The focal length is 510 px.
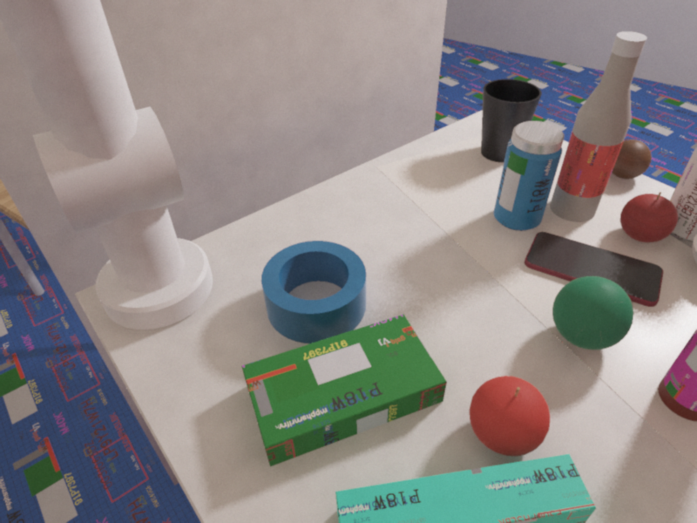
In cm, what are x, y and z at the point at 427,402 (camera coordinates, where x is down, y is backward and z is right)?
(13.1, -47.3, 7.4)

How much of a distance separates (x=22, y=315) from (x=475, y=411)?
1.615 meters

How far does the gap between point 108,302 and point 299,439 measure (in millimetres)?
267

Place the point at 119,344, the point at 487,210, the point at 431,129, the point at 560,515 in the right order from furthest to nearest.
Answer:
the point at 431,129 > the point at 487,210 > the point at 119,344 > the point at 560,515

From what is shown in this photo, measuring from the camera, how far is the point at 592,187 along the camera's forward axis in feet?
2.118

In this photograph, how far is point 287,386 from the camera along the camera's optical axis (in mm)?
461

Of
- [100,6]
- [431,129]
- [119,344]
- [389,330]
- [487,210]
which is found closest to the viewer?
[100,6]

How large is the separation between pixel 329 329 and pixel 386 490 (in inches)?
7.13

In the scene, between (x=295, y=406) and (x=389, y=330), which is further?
(x=389, y=330)

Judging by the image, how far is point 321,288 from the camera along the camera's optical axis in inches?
23.63

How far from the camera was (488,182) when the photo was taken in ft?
2.483

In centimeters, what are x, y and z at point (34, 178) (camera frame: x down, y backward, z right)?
(-10.5, -63.7, -39.5)

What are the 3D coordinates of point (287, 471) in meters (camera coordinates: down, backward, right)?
(0.181, -0.438, -0.052)

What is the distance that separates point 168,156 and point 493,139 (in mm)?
501

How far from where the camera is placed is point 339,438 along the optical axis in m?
0.455

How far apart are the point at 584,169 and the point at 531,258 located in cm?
13.2

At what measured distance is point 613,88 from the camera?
0.574 meters

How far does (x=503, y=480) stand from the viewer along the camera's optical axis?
39.2 centimetres

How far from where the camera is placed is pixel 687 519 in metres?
0.403

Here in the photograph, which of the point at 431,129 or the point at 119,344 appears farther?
the point at 431,129

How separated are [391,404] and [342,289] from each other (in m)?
0.134

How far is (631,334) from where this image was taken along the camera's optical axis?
0.541m
